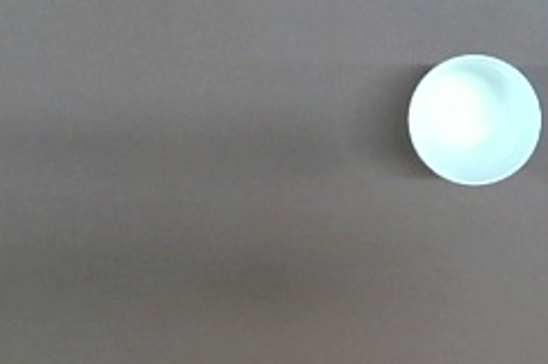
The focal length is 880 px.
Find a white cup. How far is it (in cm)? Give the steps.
Location: (474, 117)
Edge pixels: (445, 61), (503, 177)
Size in the image = √((503 - 445)² + (177 - 61)²) = 130 px
Actual size ≈ 8.2 cm
Distance from the camera = focal length × actual size / size in the image = 880 × 8.2 / 130 = 55.5 cm
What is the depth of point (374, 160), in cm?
60.1
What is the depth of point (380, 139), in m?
0.599
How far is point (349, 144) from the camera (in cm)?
60.0
